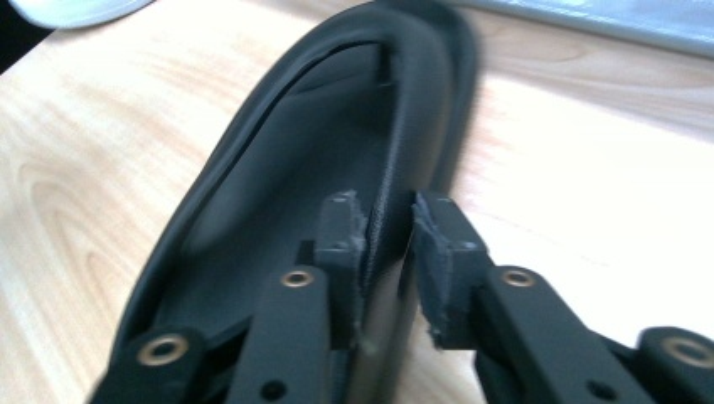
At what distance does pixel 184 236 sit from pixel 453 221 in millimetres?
141

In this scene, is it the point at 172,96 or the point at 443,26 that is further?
the point at 172,96

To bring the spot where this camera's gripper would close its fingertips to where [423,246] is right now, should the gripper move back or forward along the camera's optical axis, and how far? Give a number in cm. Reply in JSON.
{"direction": "back", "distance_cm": 2.5}

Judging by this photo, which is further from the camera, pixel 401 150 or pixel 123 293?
pixel 123 293

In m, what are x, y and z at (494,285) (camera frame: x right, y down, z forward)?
(0.026, 0.016, 0.068)

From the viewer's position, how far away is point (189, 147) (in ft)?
0.709

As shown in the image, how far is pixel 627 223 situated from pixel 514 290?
0.097 metres

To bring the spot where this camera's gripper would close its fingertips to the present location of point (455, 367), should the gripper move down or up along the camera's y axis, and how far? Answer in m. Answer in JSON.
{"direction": "down", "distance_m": 0.051}

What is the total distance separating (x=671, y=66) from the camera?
158mm

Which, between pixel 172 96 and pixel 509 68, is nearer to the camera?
pixel 509 68

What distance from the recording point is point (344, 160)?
0.555 ft

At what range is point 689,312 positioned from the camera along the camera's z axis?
116 mm

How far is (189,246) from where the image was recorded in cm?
17.6

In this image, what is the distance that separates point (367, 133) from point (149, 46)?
0.222 metres

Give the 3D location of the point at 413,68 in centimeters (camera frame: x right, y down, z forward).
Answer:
(2.2, -5.2, 14.2)

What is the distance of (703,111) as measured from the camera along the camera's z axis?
14.5 centimetres

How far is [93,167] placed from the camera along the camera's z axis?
23.2cm

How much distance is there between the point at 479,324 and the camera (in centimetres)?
7.0

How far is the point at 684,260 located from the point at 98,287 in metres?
0.251

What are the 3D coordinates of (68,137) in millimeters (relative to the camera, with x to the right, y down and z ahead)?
(-202, -45, 255)

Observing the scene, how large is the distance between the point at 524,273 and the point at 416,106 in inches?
2.94

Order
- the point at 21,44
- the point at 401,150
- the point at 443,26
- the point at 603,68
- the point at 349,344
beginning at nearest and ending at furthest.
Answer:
the point at 349,344, the point at 401,150, the point at 603,68, the point at 443,26, the point at 21,44

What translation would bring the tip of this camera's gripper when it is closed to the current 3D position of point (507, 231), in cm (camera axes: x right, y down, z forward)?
(5.1, 0.5, 3.1)

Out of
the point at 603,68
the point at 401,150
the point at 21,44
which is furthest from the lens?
the point at 21,44

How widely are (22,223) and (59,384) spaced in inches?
4.62

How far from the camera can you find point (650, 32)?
0.530ft

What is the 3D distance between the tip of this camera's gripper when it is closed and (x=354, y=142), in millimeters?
69
